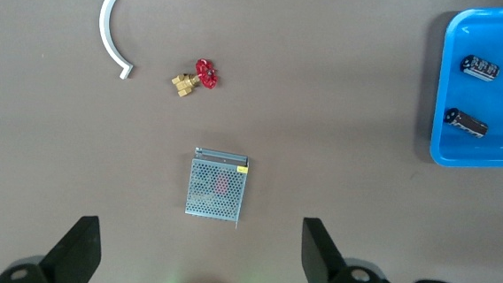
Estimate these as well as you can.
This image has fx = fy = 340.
> From the end effector's own viewpoint, up or down to point at the red valve near (205, 67)? Tell me briefly.
Up, in its own frame.
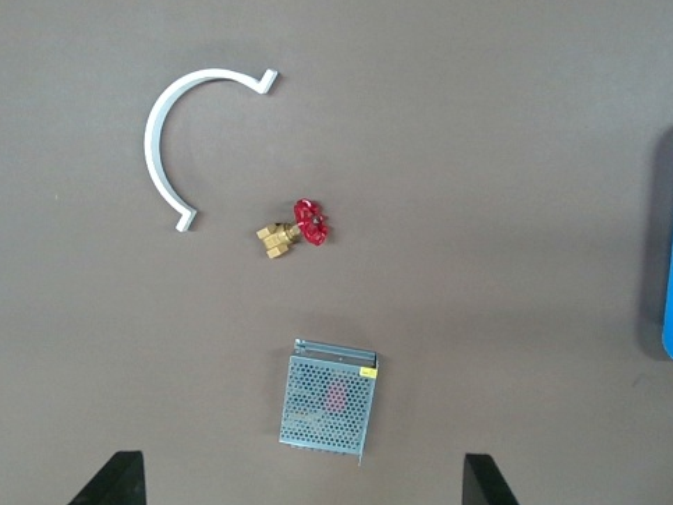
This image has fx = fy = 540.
> From the end effector's own viewpoint, up or down to point at the red valve near (310, 218)? Tell me briefly.
Up, in its own frame.
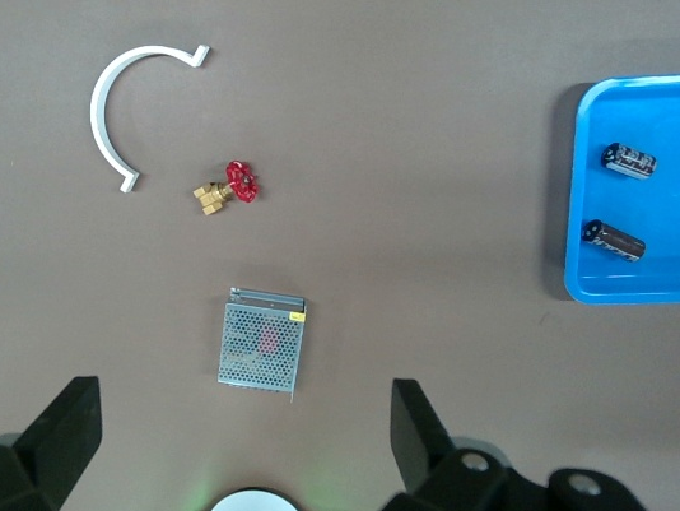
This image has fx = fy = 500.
> From the end effector's own viewpoint, up or down to point at the red valve near (240, 172)? Tell me briefly.
Up, in its own frame.
